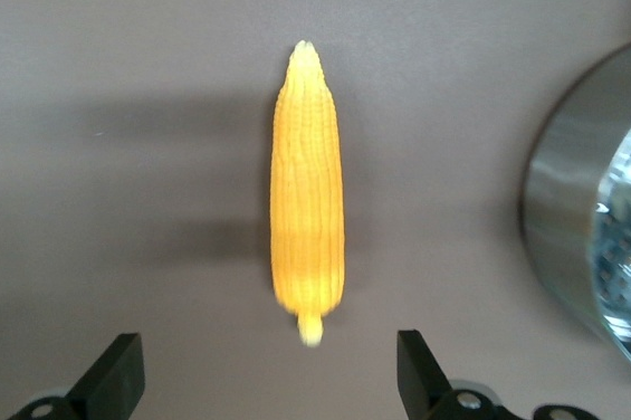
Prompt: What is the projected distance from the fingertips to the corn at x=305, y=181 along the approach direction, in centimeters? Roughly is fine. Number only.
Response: 11

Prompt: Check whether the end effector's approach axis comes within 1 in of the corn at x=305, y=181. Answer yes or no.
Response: no

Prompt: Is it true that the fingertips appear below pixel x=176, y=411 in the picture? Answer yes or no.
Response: no

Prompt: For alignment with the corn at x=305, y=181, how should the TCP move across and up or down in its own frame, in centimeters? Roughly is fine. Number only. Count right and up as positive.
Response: 2, 5

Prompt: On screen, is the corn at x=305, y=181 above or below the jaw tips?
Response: above

